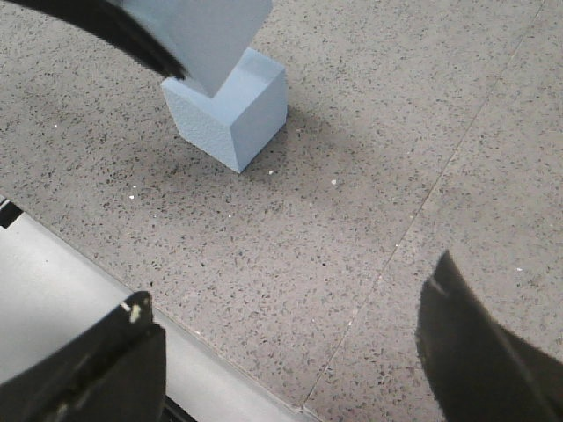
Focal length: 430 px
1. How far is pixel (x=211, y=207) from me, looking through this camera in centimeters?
31.1 centimeters
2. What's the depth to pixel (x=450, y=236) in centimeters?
29.7 centimeters
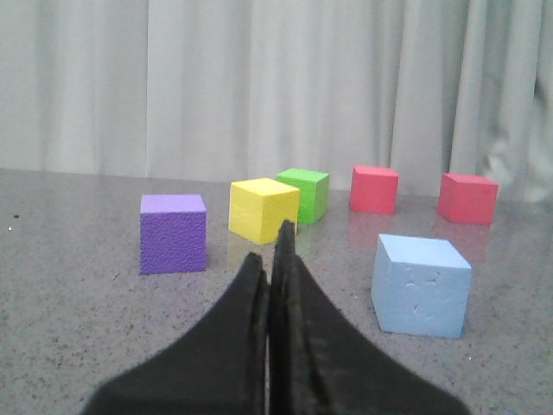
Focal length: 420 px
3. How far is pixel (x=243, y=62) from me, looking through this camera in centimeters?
73.2 centimeters
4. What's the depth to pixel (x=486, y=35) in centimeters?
73.2 centimeters
